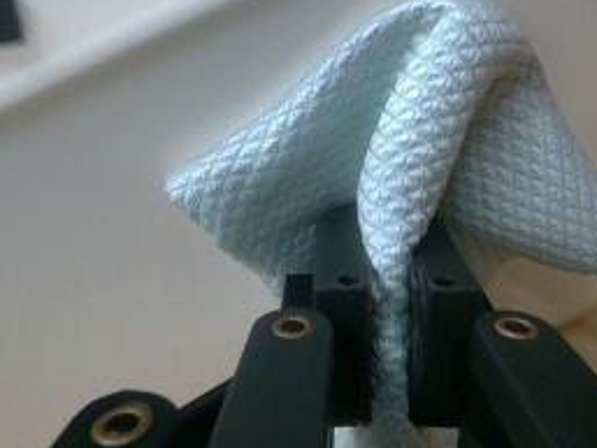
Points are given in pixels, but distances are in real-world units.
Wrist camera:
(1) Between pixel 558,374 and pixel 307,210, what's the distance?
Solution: 5.4 centimetres
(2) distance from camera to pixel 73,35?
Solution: 24.8 centimetres
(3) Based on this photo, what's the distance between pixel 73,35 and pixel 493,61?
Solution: 22.5 centimetres
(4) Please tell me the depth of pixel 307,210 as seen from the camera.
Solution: 9.9 centimetres
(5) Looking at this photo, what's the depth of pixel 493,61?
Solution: 8.3 centimetres
